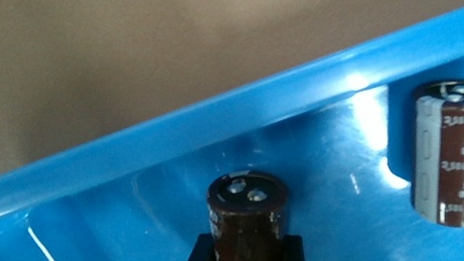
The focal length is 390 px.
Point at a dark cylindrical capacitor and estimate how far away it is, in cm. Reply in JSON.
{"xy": [459, 112], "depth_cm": 12.3}
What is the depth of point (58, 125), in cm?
14.9
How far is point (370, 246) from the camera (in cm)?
17.4
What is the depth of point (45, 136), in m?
0.150
